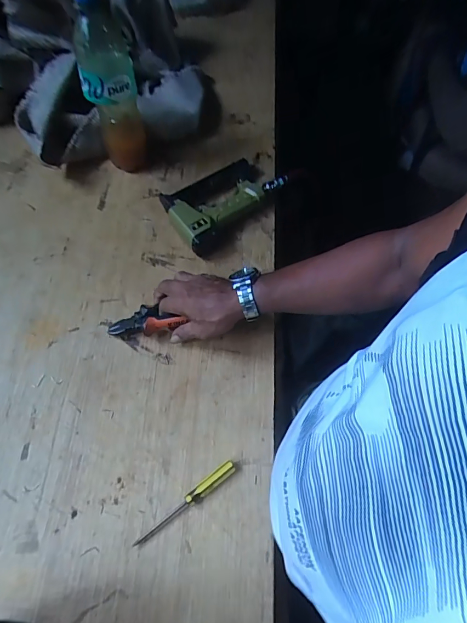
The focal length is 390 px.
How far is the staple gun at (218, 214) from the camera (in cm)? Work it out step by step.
Edges: (197, 256), (285, 176)
Actual size across the line of sight ≈ 21.4 cm
Apparent size = √((285 - 197)² + (256 - 176)²) = 119 px
Distance = focal length · actual size / apparent size = 390 · 21.4 / 119 = 70.1 cm
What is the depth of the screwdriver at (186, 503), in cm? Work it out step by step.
Edges: (133, 546), (235, 463)
Actual size across the line of sight ≈ 16.3 cm
Apparent size = √((235 - 133)² + (546 - 463)²) = 132 px
Distance = focal length · actual size / apparent size = 390 · 16.3 / 132 = 48.2 cm
